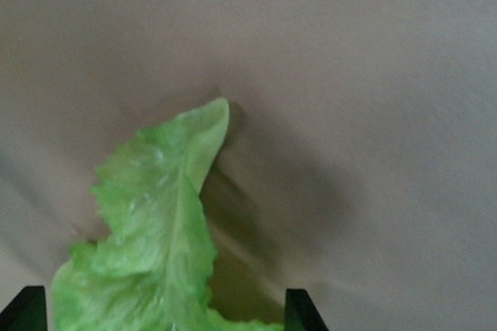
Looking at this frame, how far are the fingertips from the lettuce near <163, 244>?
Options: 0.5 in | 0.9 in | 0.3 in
0.9 in
